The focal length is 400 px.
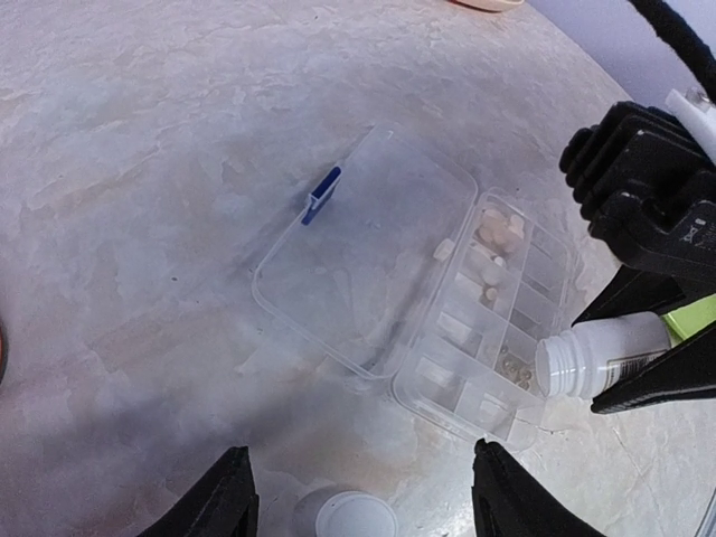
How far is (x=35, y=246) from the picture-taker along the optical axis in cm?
14.0

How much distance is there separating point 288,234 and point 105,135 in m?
0.119

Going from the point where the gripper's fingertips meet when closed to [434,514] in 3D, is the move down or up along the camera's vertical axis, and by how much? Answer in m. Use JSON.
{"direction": "down", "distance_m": 0.049}

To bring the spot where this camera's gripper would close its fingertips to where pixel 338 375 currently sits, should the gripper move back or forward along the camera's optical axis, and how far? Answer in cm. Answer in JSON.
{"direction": "forward", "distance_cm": 6.2}

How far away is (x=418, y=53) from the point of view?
11.37 inches

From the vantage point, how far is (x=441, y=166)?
229mm

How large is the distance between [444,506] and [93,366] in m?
0.153

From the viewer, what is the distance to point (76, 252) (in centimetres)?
14.6

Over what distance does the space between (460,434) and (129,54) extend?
0.299m

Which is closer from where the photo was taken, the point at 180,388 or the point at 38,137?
the point at 180,388

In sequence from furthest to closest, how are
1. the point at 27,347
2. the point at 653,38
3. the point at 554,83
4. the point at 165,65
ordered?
the point at 653,38 > the point at 554,83 > the point at 165,65 > the point at 27,347

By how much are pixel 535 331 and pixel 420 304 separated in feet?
0.221

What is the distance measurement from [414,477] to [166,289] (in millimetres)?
128

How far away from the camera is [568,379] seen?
0.445ft

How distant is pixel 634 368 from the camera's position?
4.89 inches

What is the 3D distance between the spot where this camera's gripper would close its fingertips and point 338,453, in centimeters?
5.2

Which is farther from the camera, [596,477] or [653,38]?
[653,38]

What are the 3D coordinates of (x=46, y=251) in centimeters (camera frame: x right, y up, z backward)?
(-14.3, 0.8, -14.1)

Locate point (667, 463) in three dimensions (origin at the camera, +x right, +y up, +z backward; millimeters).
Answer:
(197, -124, -177)

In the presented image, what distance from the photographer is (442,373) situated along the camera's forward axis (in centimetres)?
16.8

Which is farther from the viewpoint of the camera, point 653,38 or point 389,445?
point 653,38

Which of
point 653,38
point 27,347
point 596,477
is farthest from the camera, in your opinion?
point 653,38

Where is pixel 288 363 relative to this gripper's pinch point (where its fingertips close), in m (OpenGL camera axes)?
(-0.029, 0.013, -0.058)

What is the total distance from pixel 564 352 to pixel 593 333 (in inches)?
0.56

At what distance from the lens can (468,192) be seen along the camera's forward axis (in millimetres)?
224

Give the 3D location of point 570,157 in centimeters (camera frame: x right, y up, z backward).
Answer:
(4.4, 2.4, -7.3)

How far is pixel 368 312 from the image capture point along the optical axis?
172 millimetres
